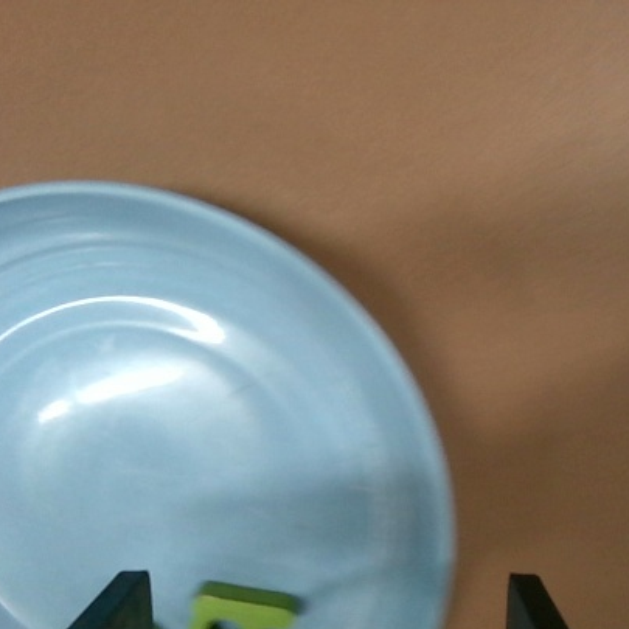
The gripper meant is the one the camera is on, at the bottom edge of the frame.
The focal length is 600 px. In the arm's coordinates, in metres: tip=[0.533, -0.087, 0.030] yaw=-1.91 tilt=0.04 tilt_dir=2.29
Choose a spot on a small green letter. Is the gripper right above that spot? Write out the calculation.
Small green letter: at (241, 622)
Spot straight below the gripper: (336, 564)
Offset right in the image ≈ -0.031 m
Offset up in the image ≈ -0.018 m
Image right, in the arm's axes = (cos(yaw), sin(yaw)) = (cos(-1.91), sin(-1.91)) = (-0.333, -0.943)
Image up, in the arm's axes = (-sin(yaw), cos(yaw)) = (0.943, -0.333)
Move = offset right * image right + offset up * image up = -0.031 * (-0.333, -0.943) + (-0.018) * (0.943, -0.333) = (-0.007, 0.035) m
New position = tip + move = (0.533, -0.087) + (-0.007, 0.035) = (0.526, -0.052) m
Distance to move = sqrt((-0.007)^2 + 0.035^2) = 0.036 m
Lined up (within 0.02 m)? 0.036 >= 0.02, so no
